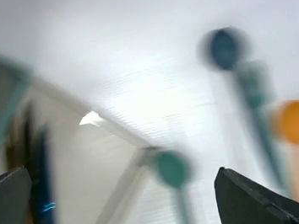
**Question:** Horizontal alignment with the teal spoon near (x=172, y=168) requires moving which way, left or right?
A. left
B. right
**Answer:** B.

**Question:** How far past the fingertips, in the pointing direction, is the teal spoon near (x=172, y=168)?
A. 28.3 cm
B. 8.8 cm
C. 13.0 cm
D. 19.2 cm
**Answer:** C.

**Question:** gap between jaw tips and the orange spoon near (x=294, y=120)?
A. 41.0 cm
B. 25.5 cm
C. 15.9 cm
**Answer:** B.

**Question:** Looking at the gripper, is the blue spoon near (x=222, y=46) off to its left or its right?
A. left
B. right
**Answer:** B.

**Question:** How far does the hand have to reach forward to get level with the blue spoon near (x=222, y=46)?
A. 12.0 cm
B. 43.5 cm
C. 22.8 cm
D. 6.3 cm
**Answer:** C.

